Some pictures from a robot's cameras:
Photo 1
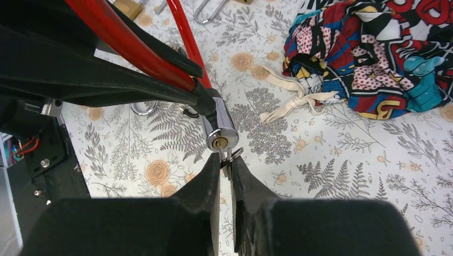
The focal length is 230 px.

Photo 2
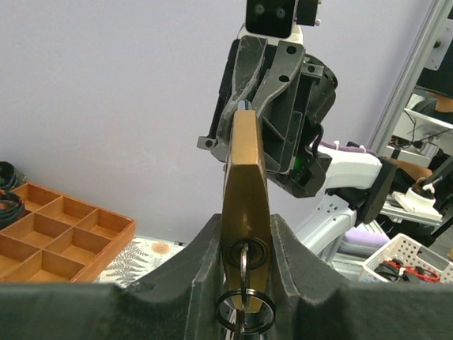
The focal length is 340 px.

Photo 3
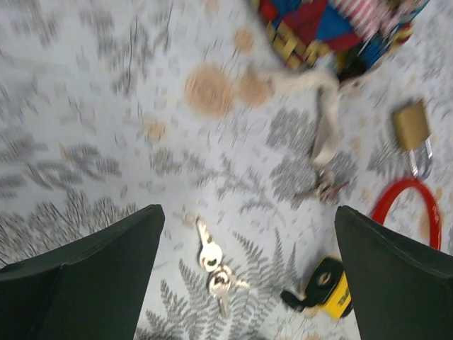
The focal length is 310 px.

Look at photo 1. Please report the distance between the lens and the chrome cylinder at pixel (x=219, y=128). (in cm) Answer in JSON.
{"answer_cm": 15.6}
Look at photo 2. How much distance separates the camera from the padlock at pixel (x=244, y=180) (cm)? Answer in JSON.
{"answer_cm": 10.3}
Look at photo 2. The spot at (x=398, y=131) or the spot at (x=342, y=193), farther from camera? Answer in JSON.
{"answer": "spot at (x=398, y=131)"}
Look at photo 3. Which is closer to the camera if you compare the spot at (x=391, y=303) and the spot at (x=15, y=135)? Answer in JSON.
{"answer": "spot at (x=391, y=303)"}
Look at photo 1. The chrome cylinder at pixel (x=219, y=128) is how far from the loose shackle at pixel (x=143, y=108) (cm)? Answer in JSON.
{"answer_cm": 29.6}
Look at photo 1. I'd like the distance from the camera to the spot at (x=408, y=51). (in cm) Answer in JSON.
{"answer_cm": 30.1}
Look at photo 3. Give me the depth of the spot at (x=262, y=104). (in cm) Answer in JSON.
{"answer_cm": 25.3}
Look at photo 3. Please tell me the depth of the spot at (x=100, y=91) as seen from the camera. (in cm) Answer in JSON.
{"answer_cm": 19.1}
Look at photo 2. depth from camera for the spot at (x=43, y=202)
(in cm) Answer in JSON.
{"answer_cm": 77.7}
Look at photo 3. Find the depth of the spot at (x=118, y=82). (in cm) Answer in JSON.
{"answer_cm": 19.6}
